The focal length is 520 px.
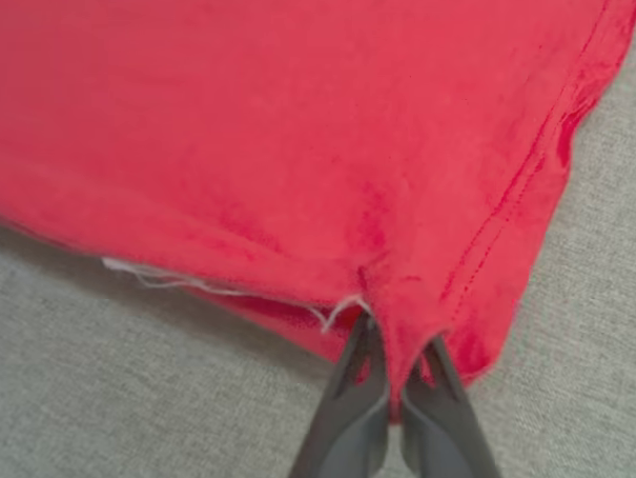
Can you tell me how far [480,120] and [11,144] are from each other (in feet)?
0.588

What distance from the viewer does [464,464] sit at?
6.5 centimetres

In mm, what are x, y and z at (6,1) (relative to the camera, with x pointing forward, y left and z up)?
(256, 142, 108)

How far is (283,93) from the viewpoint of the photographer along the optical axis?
0.203 metres

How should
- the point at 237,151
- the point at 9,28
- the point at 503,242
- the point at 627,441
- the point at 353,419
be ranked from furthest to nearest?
the point at 9,28 > the point at 237,151 > the point at 503,242 > the point at 627,441 > the point at 353,419

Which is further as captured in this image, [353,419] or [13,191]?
[13,191]

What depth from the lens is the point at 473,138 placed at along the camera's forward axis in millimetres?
177

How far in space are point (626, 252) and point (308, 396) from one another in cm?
11.0

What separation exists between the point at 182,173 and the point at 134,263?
0.131ft

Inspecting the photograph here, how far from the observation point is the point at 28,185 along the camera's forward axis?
0.651 feet

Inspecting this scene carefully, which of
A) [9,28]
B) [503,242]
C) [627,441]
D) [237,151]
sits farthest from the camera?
[9,28]

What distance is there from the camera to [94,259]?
0.593 ft

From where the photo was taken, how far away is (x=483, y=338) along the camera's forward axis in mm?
144

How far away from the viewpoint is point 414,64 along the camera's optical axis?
19.9 cm

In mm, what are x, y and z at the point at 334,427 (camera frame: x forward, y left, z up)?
(73, -2, -27)

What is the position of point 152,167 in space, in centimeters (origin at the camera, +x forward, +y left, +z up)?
(19.7, 5.9, 2.5)

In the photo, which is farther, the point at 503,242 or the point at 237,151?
the point at 237,151

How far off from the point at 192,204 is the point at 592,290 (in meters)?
0.135

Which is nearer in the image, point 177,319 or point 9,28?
point 177,319

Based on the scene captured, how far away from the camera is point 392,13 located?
21.4cm

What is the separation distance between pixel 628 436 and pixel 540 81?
12.5cm

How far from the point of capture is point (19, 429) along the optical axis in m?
0.157

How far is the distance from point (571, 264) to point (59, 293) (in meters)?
0.165
